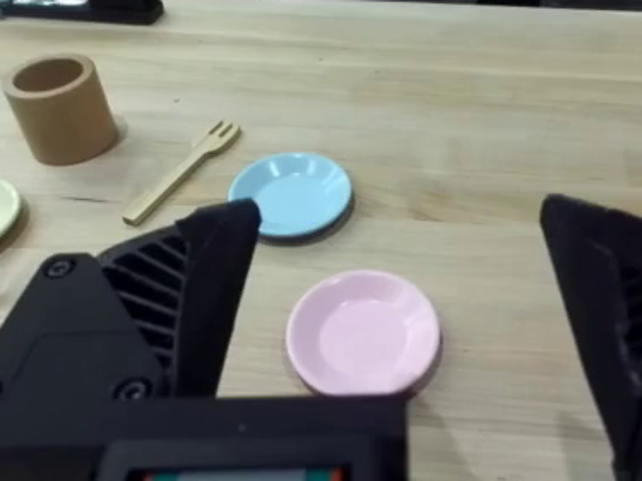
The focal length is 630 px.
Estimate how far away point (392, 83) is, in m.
0.525
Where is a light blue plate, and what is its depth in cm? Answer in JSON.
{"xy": [290, 194], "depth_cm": 41.0}
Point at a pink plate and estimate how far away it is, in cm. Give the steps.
Position in the image: (362, 331)
Endpoints: (286, 332), (440, 332)
Apparent size = 440 − 286 = 154 px
Real size ≈ 7.9 cm
Depth = focal length × real size / apparent size = 630 × 7.9 / 154 = 32.3 cm
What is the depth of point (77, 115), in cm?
42.6
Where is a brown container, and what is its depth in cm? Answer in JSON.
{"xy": [59, 108], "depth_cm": 41.6}
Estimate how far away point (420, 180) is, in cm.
42.9
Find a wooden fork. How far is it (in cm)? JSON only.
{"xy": [184, 172], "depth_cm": 42.9}
